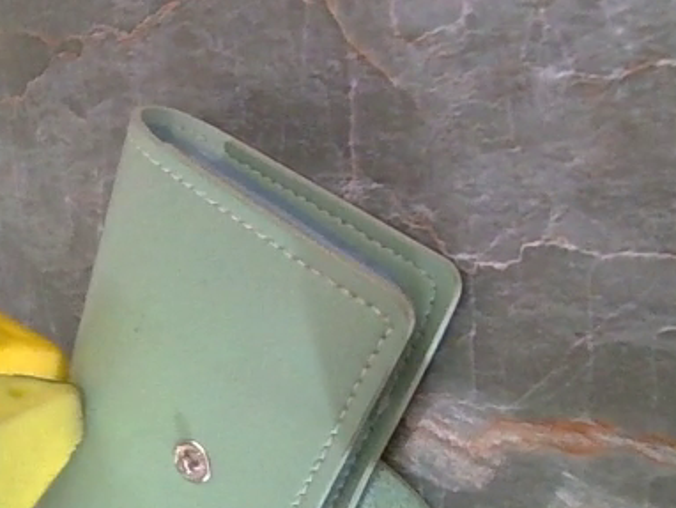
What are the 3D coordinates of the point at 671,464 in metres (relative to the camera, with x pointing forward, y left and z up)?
(0.103, -0.050, -0.031)

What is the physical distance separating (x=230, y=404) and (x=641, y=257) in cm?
7.3

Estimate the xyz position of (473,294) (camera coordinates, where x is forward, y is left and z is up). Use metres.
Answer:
(0.118, -0.023, -0.007)

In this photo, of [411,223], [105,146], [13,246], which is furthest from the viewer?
[13,246]

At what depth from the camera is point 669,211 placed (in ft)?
0.33

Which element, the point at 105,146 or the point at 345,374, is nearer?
the point at 345,374

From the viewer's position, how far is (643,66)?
3.99 inches

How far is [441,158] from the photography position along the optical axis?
11.9cm

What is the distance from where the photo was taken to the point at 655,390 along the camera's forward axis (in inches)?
4.07

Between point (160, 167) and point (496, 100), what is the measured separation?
2.35 inches

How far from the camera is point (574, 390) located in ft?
0.36

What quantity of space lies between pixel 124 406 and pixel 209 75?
7.2 centimetres

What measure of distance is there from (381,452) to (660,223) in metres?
0.06

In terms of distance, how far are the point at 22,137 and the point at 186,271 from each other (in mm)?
89

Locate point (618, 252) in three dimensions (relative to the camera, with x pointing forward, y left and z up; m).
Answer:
(0.105, -0.042, 0.000)

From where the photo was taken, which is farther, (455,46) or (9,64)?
(9,64)

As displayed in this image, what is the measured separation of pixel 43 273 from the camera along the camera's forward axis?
0.605ft

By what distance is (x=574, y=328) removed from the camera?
0.358 feet

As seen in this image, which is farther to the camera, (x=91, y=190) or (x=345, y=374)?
(x=91, y=190)

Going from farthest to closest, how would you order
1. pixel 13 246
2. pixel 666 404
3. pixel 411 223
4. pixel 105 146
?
1. pixel 13 246
2. pixel 105 146
3. pixel 411 223
4. pixel 666 404

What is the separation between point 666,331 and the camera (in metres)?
0.10

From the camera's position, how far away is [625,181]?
0.10 meters

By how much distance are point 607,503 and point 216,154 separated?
3.80 inches
